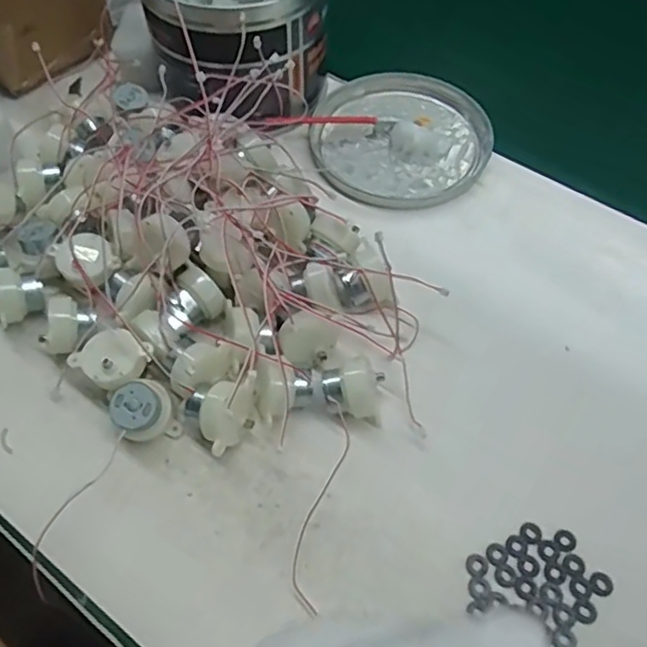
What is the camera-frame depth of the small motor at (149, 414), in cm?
32.7
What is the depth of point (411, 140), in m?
0.454
